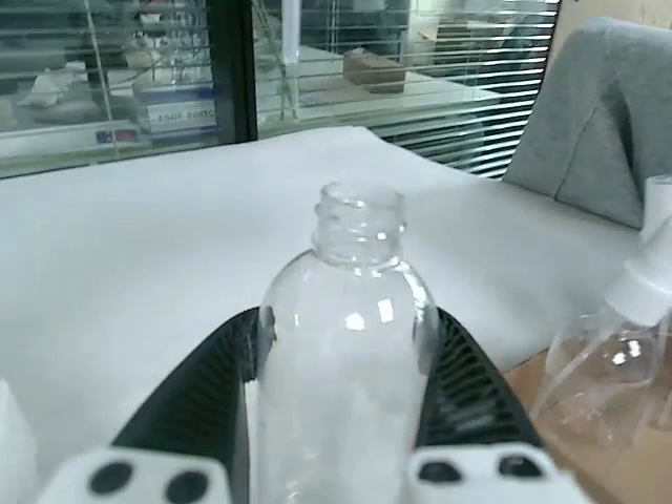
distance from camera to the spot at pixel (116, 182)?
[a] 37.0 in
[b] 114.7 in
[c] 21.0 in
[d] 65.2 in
c
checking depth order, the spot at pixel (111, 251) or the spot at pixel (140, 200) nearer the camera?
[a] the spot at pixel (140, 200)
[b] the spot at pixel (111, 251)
b
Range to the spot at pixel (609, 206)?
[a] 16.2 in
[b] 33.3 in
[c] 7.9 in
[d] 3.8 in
a
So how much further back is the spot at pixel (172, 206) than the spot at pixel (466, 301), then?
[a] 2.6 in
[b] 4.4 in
b
